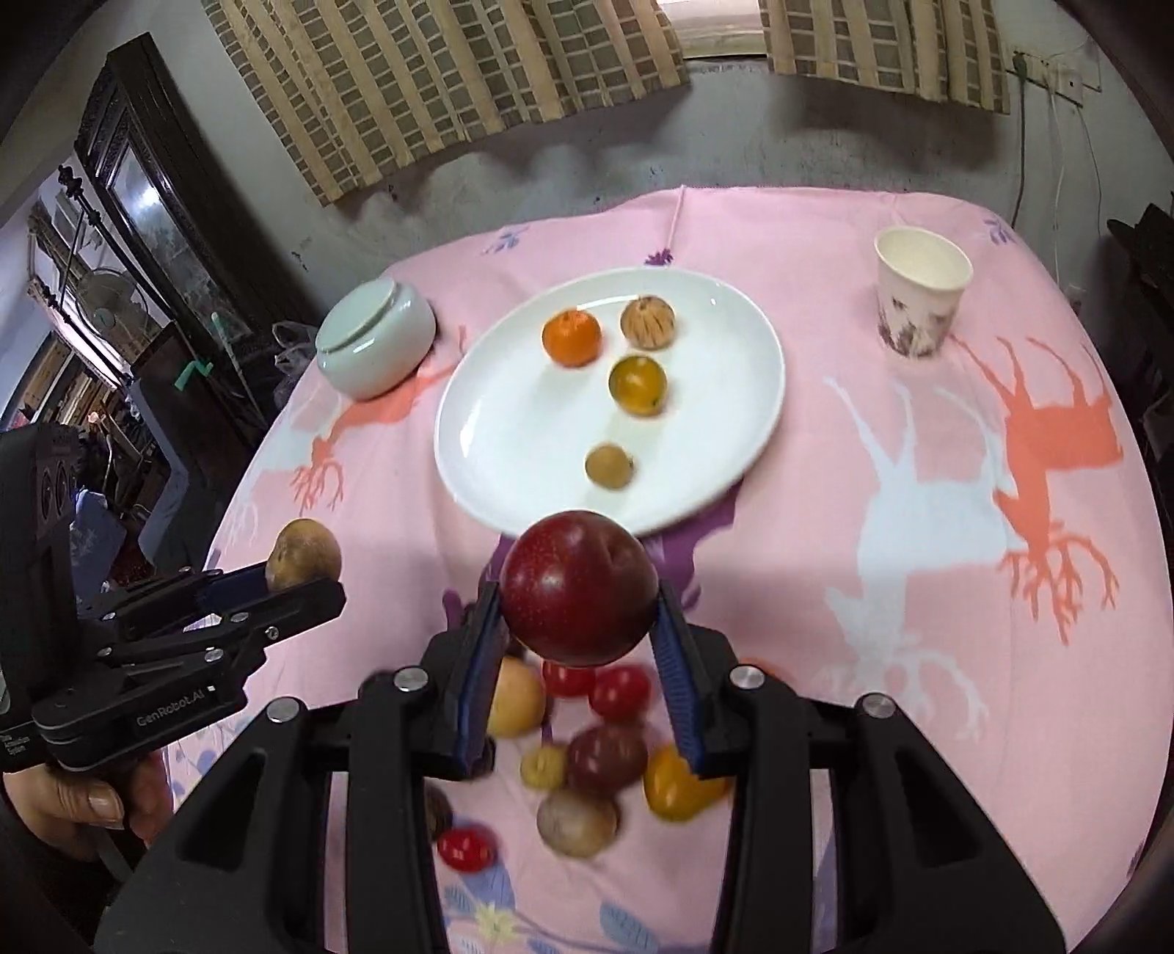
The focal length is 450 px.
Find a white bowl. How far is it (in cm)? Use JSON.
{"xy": [373, 339], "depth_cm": 39.1}
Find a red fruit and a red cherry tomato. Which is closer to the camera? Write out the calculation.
Red fruit: at (580, 581), depth ≈ 10.0 cm
Red cherry tomato: at (621, 693), depth ≈ 20.4 cm
Depths: 10.0 < 20.4
Closer: red fruit
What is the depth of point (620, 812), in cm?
18.7
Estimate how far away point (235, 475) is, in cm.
150.3
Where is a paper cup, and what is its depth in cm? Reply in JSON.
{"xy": [927, 273], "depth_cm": 21.8}
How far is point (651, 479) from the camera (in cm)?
28.1
